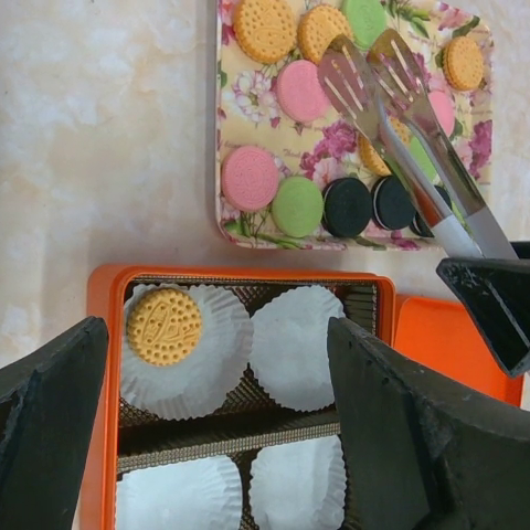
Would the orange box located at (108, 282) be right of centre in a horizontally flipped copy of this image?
yes
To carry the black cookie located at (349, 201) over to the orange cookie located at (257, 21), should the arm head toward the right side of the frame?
no
